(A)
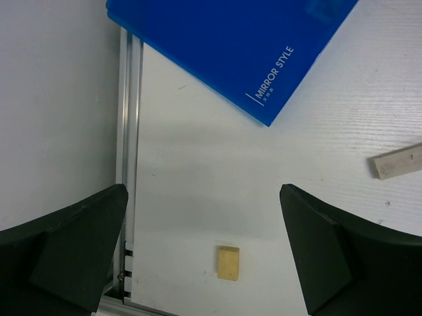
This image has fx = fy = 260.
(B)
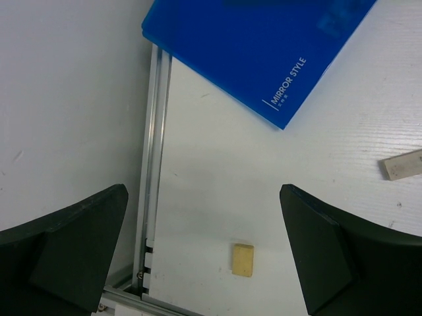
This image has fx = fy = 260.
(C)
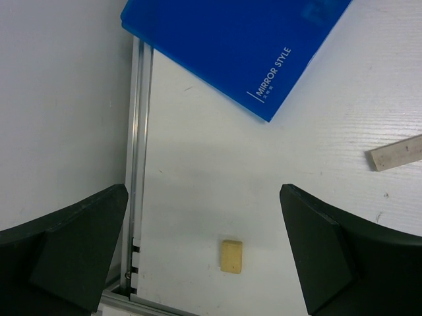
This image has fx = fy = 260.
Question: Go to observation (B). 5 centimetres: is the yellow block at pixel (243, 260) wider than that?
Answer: nope

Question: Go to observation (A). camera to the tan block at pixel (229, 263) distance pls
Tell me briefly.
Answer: The camera is separated from the tan block at pixel (229, 263) by 27 centimetres.

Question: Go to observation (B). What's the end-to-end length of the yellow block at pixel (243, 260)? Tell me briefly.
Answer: The longest measurement of the yellow block at pixel (243, 260) is around 3 centimetres.

